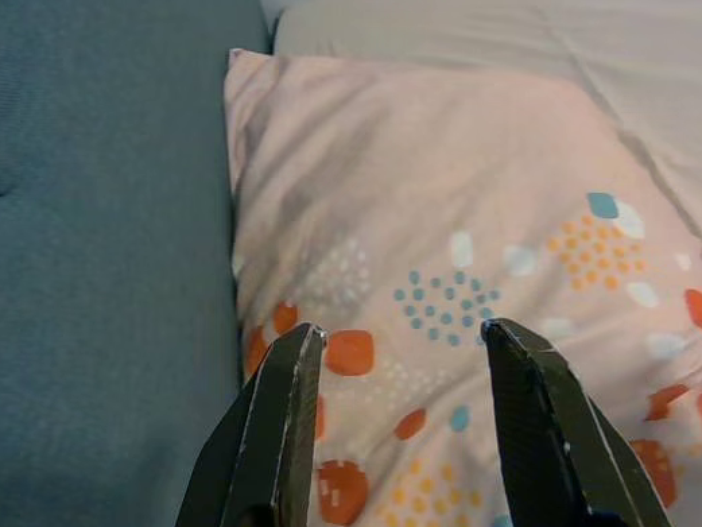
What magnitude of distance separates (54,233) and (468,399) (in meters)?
0.21

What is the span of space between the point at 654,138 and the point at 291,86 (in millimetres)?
378

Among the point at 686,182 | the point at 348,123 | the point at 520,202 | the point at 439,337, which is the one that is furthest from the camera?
the point at 686,182

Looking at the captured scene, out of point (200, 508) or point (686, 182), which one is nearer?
point (200, 508)

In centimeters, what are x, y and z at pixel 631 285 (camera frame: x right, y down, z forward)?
(17.0, 1.3, 33.0)

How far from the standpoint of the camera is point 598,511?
6.4cm

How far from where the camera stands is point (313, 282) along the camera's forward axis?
0.36 m

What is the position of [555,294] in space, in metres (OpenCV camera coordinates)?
(0.123, 0.019, 0.330)

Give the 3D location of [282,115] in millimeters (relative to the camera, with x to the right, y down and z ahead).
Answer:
(-55, -119, 453)

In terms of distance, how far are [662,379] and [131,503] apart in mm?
277

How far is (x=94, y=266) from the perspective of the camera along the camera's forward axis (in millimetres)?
232

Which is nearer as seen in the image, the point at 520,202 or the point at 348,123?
the point at 520,202

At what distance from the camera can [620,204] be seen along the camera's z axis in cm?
37.3

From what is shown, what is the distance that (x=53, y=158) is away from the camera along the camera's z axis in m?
0.22

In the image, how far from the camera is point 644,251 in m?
0.35

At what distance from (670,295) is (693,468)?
0.328 feet

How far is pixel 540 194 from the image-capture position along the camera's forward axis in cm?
37.6

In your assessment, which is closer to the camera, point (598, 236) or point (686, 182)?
point (598, 236)

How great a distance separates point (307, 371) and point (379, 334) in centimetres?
24.1

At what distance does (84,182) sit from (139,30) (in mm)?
133

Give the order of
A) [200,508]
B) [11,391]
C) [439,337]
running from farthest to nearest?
[439,337]
[11,391]
[200,508]

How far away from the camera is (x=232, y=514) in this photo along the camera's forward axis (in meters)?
0.07

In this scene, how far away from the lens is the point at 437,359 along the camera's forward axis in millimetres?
322
